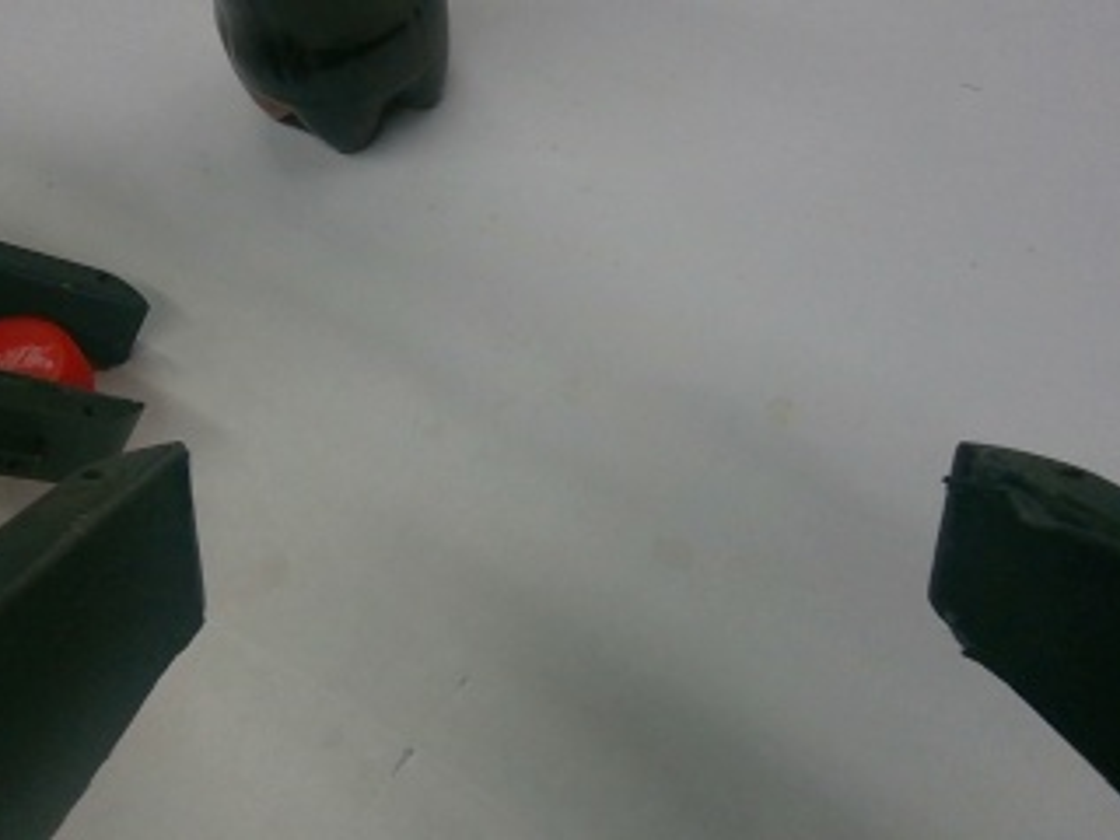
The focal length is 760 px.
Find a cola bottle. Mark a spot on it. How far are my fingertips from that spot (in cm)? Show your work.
Where the fingertips would meet: at (552, 463), depth: about 11.2 cm
Cola bottle: at (337, 61), depth: about 18.9 cm
Ahead = object depth - fingertip depth = 18.9 - 11.2 = 7.7 cm
Right of the fingertips: about -4.7 cm
Down from the fingertips: about -9.6 cm
Straight-line distance = sqrt(ahead^2 + right^2 + down^2) = sqrt(7.7^2 + (-4.7)^2 + (-9.6)^2) = 13.2 cm
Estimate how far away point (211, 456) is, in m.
0.18
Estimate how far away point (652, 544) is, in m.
0.16
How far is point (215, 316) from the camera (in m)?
0.20
